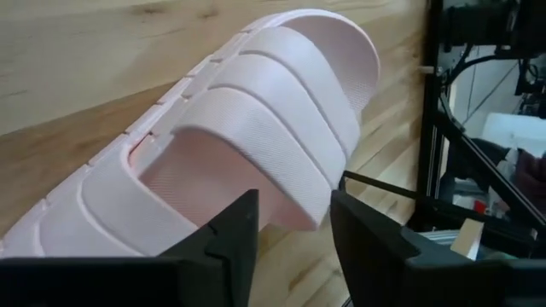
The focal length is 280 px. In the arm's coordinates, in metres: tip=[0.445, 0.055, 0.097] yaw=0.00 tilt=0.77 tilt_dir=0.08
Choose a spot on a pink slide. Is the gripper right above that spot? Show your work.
Pink slide: pixel (251, 126)
Spot straight below the gripper: (264, 188)
Gap right in the image ≈ -0.005 m
Gap up in the image ≈ 0.029 m
Image right, in the arm's axes = (cos(yaw), sin(yaw)) = (cos(0.00), sin(0.00)) = (1.000, 0.000)
Image up, in the arm's axes = (-sin(yaw), cos(yaw)) = (0.000, 1.000)
Move = gap right × image right + gap up × image up = -0.005 × (1.000, 0.000) + 0.029 × (0.000, 1.000) = (-0.005, 0.029) m
New position = tip + move = (0.445, 0.055) + (-0.005, 0.029) = (0.440, 0.084) m
Distance to move = √((-0.005)² + 0.029²) = 0.029 m
Lined up (within 0.02 m)? 0.029 ≥ 0.02, so no
